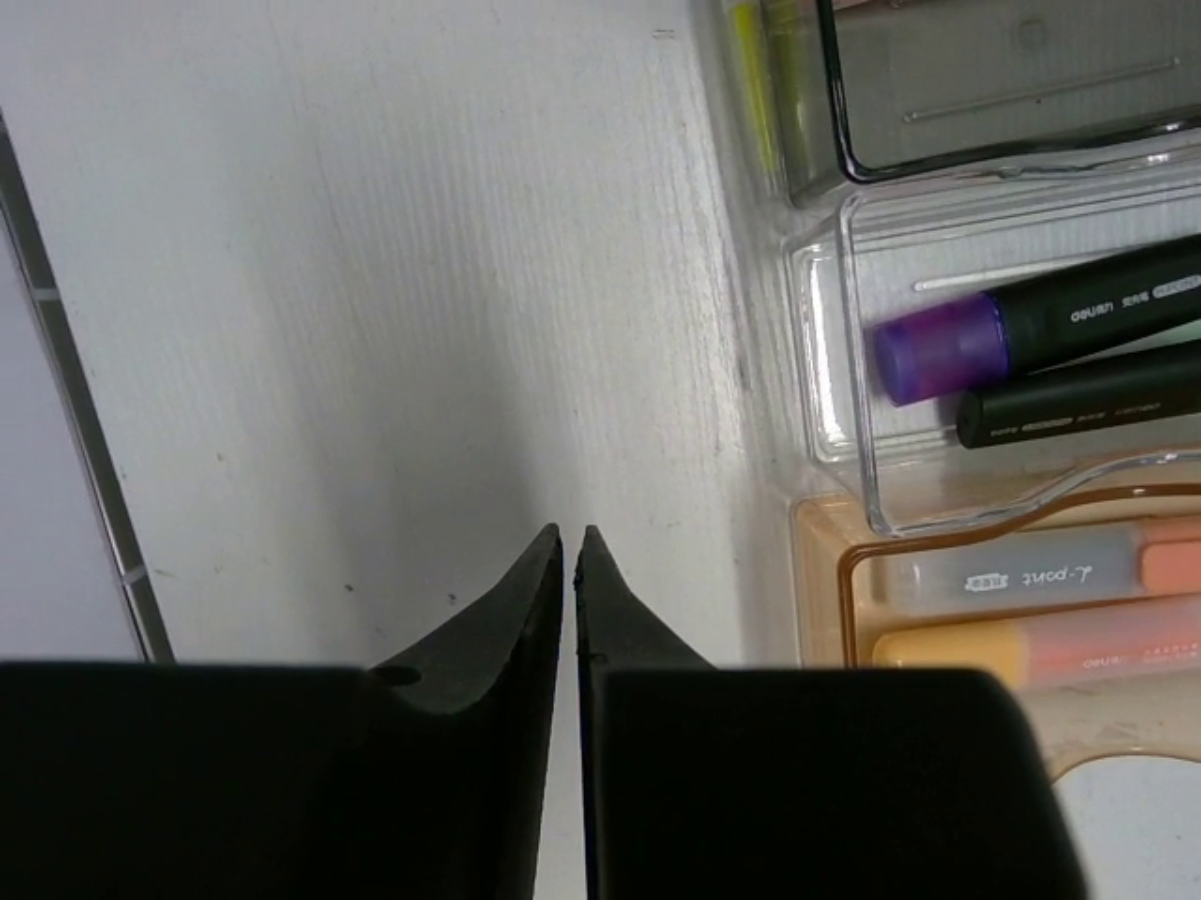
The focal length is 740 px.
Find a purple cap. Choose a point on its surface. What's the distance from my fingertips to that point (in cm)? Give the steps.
Where the fingertips would meet: pixel (569, 543), depth ≈ 14.9 cm
Purple cap: pixel (948, 347), depth ≈ 21.1 cm
Ahead = object depth - fingertip depth = 21.1 - 14.9 = 6.2 cm
Right of the fingertips ≈ 10.7 cm
Down from the fingertips ≈ -4.9 cm
Total distance = √(ahead² + right² + down²) = √(6.2² + 10.7² + (-4.9)²) = 13.3 cm
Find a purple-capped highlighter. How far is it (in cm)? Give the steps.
Position in the image: (1003, 332)
Edge pixels: (1032, 279), (1056, 364)
Size in pixels = √((1056 - 1032)² + (364 - 279)²) = 88 px
Actual size ≈ 2.6 cm
Depth = focal length × actual size / size in pixels = 740 × 2.6 / 88 = 21.9 cm
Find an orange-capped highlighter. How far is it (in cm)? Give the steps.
Position in the image: (1149, 636)
Edge pixels: (1035, 616), (1043, 686)
Size in pixels = √((1043 - 1035)² + (686 - 616)²) = 70 px
Actual size ≈ 2.2 cm
Depth = focal length × actual size / size in pixels = 740 × 2.2 / 70 = 23.3 cm
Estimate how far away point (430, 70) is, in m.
0.217
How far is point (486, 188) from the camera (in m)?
0.223
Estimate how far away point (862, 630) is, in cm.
24.2
